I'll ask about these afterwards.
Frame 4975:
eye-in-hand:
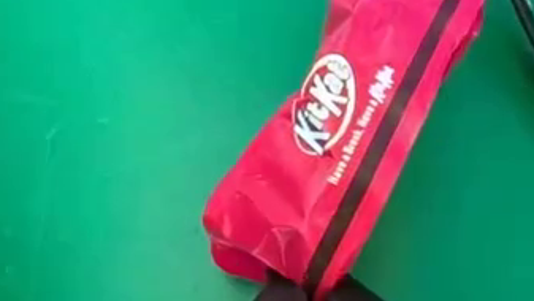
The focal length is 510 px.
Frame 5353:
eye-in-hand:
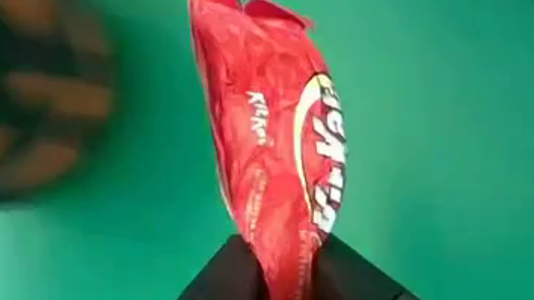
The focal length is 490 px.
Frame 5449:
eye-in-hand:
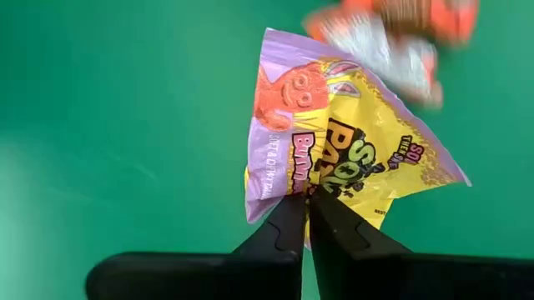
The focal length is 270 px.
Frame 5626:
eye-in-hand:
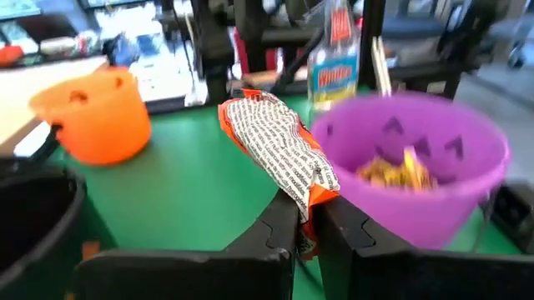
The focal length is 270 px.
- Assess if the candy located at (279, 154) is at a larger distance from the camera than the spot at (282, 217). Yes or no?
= yes
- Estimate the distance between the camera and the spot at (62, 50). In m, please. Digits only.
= 1.653
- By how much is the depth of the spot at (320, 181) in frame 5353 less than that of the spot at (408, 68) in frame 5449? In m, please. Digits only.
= 0.056
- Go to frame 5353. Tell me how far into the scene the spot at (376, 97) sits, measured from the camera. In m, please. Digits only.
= 0.229
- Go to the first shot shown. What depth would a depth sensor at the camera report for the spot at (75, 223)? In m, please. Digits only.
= 0.117
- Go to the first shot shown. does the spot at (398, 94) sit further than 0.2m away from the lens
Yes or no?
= no
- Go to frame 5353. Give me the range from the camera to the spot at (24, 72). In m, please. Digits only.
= 0.210
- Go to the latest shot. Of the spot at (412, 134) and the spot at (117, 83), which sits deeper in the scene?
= spot at (117, 83)
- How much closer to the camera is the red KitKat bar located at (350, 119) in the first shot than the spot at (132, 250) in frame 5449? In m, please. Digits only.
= 0.097
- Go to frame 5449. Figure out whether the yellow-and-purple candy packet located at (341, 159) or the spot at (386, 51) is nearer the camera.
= yellow-and-purple candy packet located at (341, 159)
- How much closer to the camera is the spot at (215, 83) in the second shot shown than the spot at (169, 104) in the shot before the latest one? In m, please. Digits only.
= 0.094
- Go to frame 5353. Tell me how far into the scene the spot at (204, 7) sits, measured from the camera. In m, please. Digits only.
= 0.097
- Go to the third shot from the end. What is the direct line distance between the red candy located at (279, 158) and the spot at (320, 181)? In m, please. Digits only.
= 0.008
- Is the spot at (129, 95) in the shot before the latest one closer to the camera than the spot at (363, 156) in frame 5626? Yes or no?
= yes
